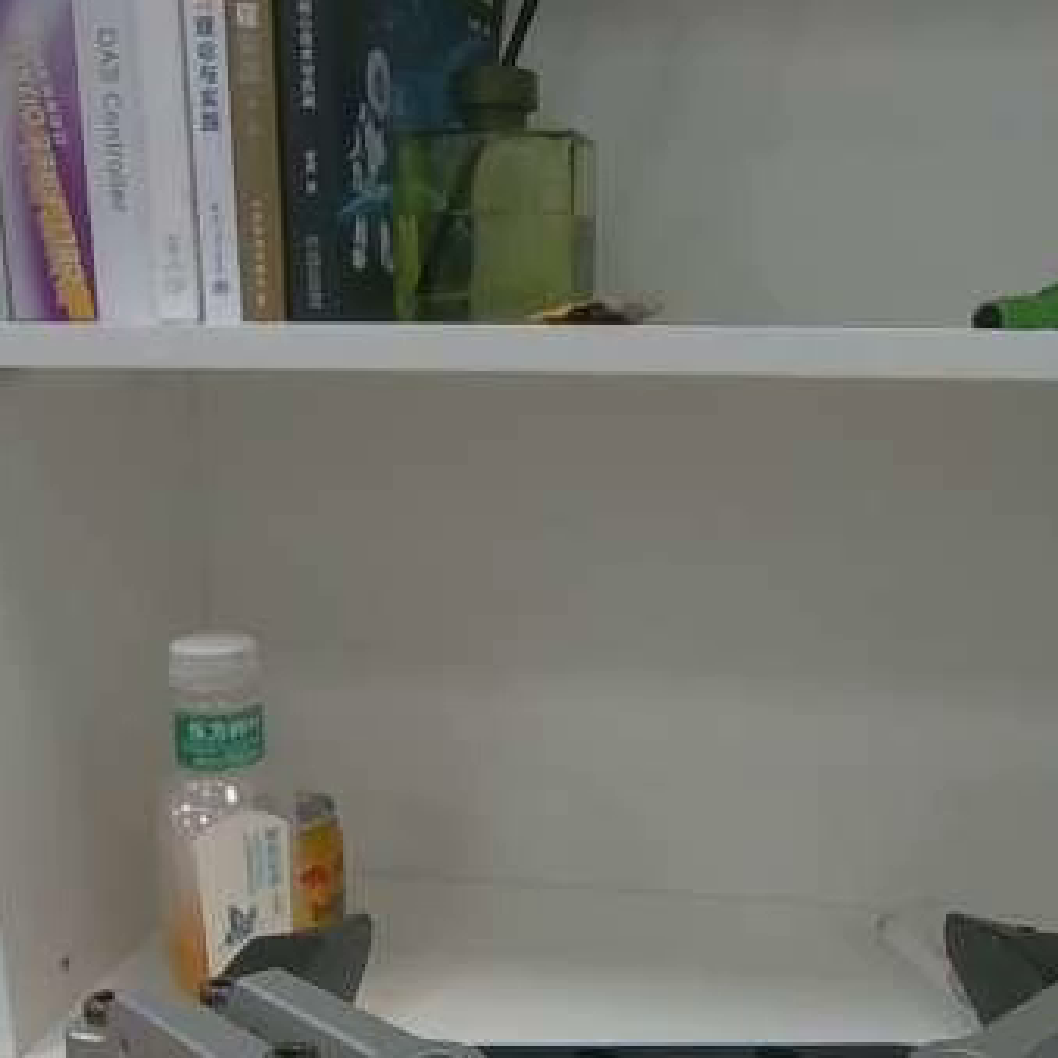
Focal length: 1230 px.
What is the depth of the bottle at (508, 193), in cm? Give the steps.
Actual size ~ 9.2 cm
Endpoints: (397, 193), (591, 193)
Apparent size = 591 - 397 = 194 px
Distance = focal length * actual size / apparent size = 1230 * 9.2 / 194 = 58.3 cm
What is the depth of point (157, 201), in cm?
53.4
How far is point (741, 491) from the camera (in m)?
0.71
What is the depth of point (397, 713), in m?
0.78
